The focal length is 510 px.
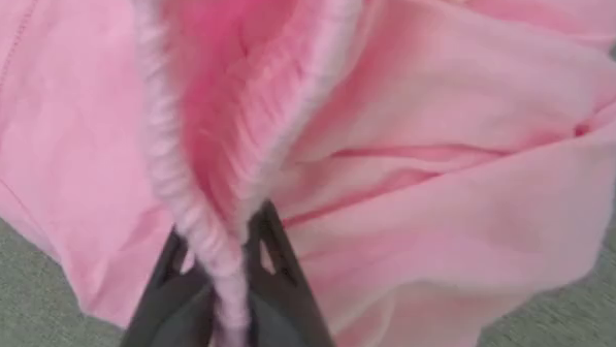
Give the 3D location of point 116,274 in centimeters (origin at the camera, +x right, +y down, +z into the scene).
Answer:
(-6.3, 3.3, 16.2)

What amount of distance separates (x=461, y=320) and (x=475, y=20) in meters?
0.090

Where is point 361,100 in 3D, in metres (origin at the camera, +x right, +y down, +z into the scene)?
(0.015, -0.021, 0.148)

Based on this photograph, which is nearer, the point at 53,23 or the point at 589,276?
the point at 53,23

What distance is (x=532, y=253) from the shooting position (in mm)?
162

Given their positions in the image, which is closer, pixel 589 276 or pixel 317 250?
pixel 317 250

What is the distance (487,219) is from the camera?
15.6 cm

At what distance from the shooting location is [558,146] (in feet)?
0.515

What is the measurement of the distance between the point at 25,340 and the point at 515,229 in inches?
6.98

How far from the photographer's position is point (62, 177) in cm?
16.1

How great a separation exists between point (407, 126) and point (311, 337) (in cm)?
9.2

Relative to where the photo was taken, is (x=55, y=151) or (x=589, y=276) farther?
(x=589, y=276)

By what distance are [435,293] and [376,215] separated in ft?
0.102

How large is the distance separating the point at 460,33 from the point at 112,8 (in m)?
0.105

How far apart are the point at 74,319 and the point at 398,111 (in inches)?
5.46

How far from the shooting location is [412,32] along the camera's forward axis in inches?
5.72

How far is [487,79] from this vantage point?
150 mm

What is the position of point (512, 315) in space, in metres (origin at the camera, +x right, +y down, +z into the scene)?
(0.067, 0.047, 0.186)

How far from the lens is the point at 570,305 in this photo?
0.186 meters

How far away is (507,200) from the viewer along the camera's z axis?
15.6 centimetres

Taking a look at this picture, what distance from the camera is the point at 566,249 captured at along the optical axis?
16.6 centimetres
